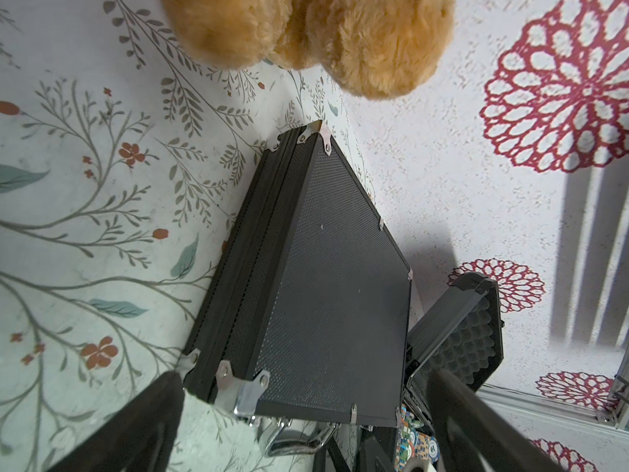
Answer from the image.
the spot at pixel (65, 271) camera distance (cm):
12
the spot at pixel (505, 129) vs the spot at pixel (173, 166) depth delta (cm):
19
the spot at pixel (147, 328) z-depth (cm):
15
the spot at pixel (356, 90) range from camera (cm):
16
